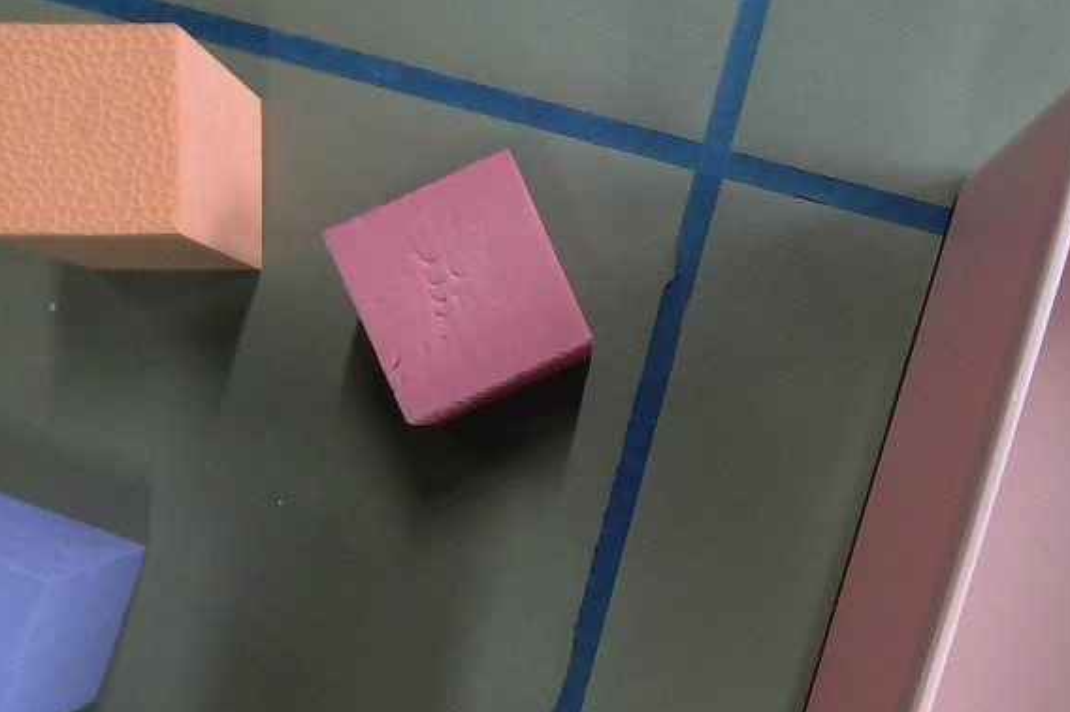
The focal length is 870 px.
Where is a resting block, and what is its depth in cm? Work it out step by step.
Position in the image: (453, 275)
Endpoints: (416, 193), (505, 393)
Size in the image = √((505 - 416)² + (393 - 193)²) = 219 px
Actual size ≈ 6.0 cm
Depth = focal length · actual size / size in the image = 870 · 6.0 / 219 = 23.8 cm
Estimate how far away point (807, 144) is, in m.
0.295
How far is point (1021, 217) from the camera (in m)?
0.229
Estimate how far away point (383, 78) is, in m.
0.291
